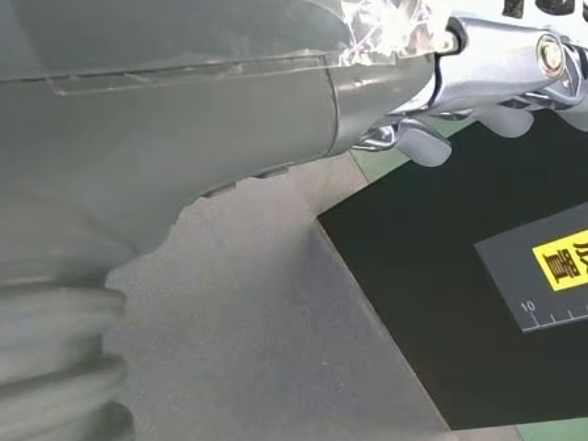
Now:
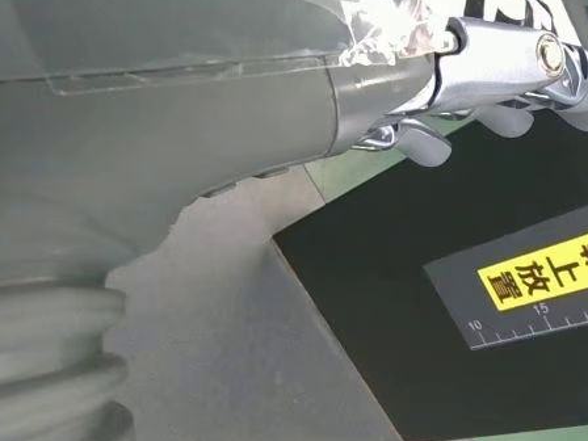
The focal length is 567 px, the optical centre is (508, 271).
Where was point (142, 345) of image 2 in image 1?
[190, 326]
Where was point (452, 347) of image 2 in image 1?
[502, 330]
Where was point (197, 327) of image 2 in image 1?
[244, 308]
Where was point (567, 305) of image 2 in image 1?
out of view
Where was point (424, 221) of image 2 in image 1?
[476, 197]
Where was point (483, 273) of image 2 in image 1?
[539, 251]
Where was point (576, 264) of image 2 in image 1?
out of view
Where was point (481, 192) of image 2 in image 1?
[538, 165]
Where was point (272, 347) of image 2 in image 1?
[317, 329]
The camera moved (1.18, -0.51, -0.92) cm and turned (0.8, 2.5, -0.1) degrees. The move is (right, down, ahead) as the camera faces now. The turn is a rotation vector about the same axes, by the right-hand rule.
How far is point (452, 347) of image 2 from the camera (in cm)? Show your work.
In image 1: (502, 330)
Lens distortion: small
Without the rotation = (502, 330) rotated by (-0.8, -2.5, 0.1) degrees = (477, 338)
Disparity in x = 477 - 452 = 25 px
Pixels from centre = 477 - 508 = -31 px
Depth = (focal length * move right - pixels from centre * move ahead) / disparity = (567 * 1.18 - (-31) * (-0.92)) / 25 = (669.06 - 28.52) / 25 = 640.54 / 25 = 25.6 cm
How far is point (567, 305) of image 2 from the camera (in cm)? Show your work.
In image 1: out of view, so can't triangulate
Estimated depth ≈ 21.0 cm
